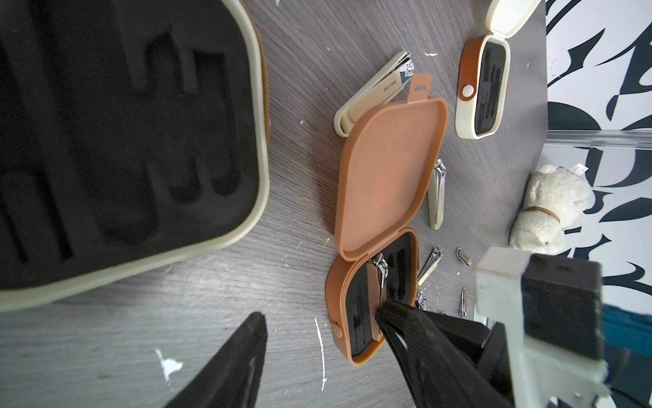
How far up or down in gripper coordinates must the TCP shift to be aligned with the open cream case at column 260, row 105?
up by 0.076 m
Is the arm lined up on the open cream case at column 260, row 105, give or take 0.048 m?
nope
